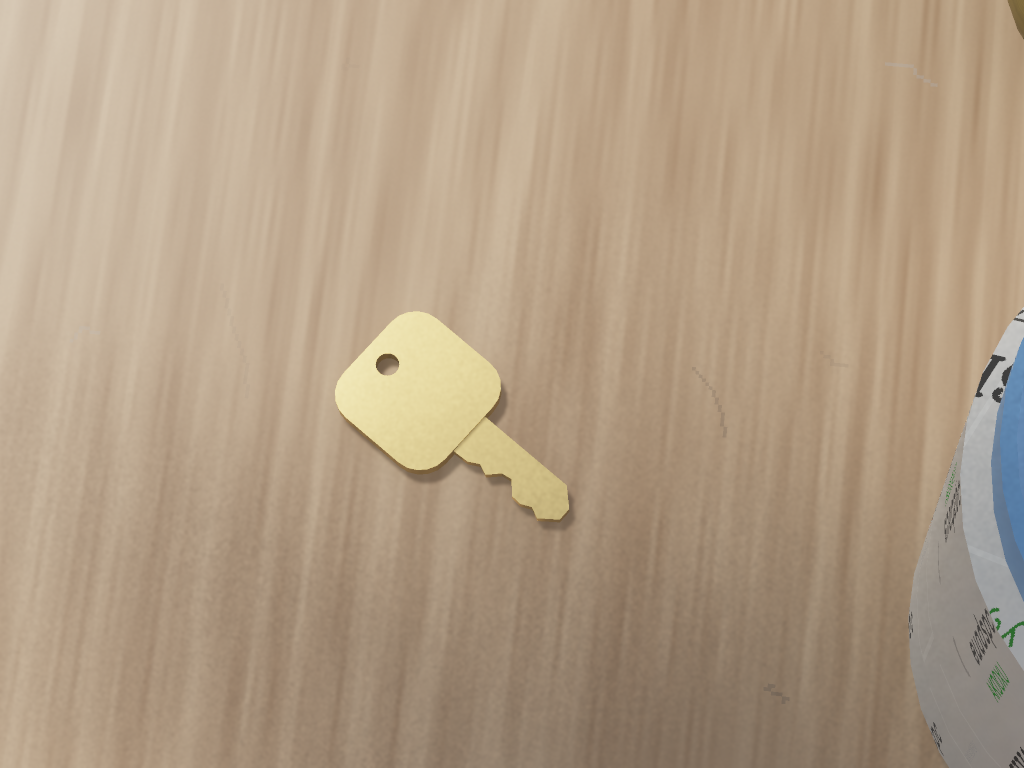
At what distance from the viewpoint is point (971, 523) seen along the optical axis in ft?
1.457

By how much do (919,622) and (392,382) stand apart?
3.93 inches

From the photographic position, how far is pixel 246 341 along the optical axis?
55.5cm

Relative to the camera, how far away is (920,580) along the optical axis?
510 millimetres

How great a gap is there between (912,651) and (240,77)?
0.155 meters

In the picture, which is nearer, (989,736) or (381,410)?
(989,736)

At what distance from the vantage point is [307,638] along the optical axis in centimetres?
53.9

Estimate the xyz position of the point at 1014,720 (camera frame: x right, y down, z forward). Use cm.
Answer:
(7.1, 4.8, 46.1)

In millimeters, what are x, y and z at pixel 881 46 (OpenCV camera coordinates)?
(65, -59, 567)

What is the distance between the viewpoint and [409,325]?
0.552 m

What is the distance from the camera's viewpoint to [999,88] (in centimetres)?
56.4

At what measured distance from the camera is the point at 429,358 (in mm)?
550

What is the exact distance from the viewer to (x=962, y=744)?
0.503 metres

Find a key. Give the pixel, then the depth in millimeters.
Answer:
(441, 411), 547 millimeters

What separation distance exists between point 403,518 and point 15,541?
2.57 inches

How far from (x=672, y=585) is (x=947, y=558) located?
82 millimetres

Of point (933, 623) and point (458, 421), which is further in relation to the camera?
point (458, 421)
